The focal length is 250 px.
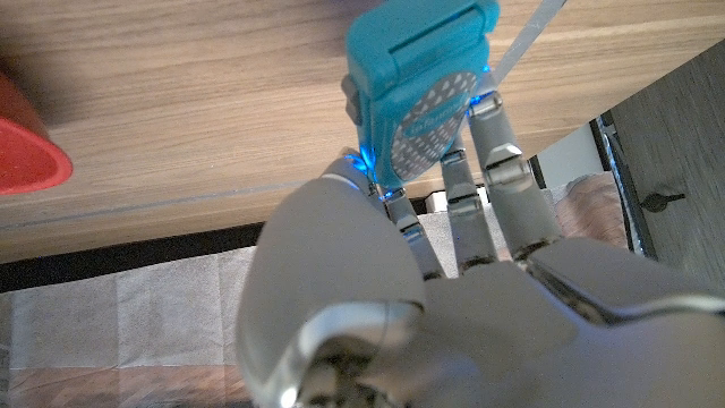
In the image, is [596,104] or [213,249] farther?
[213,249]

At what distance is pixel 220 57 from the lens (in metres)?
0.172

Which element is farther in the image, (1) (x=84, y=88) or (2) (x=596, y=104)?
(2) (x=596, y=104)

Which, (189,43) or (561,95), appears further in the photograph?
(561,95)

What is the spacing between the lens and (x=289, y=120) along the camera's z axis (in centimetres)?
25.2

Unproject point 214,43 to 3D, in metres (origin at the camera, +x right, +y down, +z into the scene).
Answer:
(-0.096, -0.102, 0.161)

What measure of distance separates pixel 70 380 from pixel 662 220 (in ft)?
7.360

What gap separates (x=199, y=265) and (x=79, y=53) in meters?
0.539

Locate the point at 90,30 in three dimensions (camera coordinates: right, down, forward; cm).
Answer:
(-15.4, -9.6, 14.2)

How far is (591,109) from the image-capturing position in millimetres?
333

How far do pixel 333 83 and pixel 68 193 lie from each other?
15.07 inches

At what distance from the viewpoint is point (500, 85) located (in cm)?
25.2

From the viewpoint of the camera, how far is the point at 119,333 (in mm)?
571

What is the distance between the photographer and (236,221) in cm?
60.1

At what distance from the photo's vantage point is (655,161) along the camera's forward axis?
1.238 metres

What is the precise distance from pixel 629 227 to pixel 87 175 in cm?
205.0

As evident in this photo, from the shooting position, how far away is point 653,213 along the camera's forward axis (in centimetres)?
126.8

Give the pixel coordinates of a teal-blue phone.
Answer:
[421,84]
